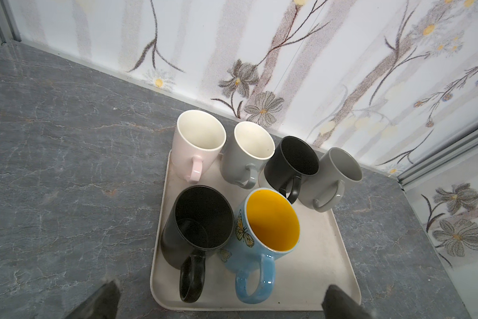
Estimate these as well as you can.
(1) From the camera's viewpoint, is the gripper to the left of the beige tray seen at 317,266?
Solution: yes
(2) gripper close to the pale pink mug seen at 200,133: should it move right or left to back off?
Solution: right
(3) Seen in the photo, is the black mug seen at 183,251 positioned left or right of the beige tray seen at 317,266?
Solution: left
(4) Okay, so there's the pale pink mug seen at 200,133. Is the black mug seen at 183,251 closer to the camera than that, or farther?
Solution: closer
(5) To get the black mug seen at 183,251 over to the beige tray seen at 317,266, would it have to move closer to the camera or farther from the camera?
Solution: farther
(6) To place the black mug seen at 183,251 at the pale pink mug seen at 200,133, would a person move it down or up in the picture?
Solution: up
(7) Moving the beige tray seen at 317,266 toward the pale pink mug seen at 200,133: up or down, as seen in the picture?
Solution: up
